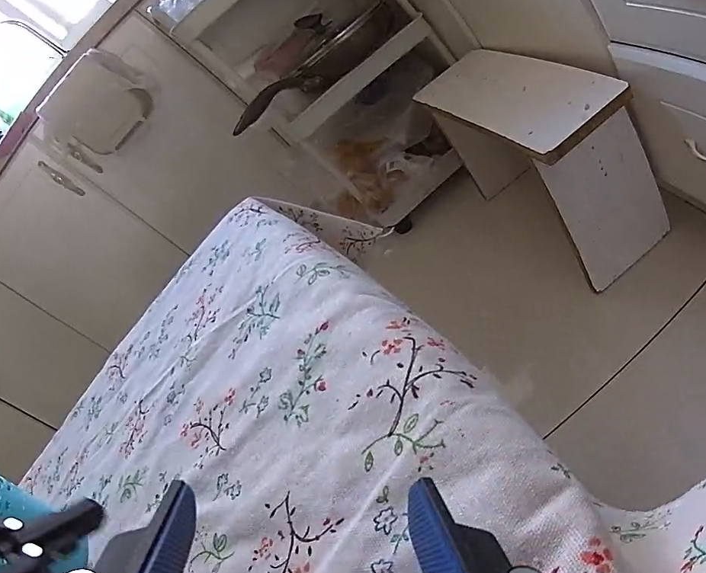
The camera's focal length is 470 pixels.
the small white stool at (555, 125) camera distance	50.1 cm.
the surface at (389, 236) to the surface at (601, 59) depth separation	50.6 cm.
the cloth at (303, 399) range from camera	21.4 cm.
